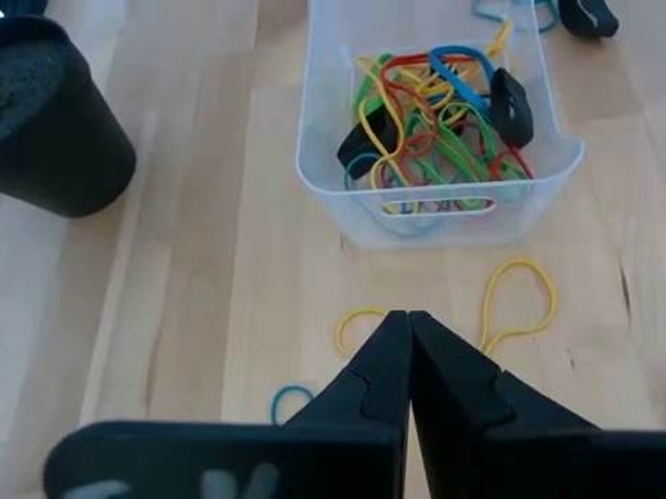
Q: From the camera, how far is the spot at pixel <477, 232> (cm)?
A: Maybe 26.3 cm.
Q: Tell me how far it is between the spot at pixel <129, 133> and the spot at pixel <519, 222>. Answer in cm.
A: About 31.8 cm, straight-line.
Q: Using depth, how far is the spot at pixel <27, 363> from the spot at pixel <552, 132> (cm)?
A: Just about 38.9 cm.
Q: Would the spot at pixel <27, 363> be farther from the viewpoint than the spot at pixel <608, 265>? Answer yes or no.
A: Yes
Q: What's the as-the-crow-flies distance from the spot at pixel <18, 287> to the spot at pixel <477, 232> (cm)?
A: It comes to 32.9 cm.
